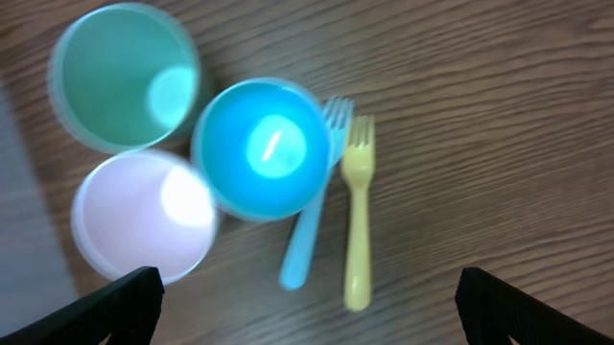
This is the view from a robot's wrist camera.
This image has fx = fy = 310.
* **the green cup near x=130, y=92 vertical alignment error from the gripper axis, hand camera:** up: 30 mm
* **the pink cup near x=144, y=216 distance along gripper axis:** 81 mm
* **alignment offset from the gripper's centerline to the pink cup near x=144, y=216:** left: 94 mm, down: 28 mm
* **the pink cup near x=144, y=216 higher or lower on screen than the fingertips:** higher
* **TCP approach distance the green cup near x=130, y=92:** 153 mm
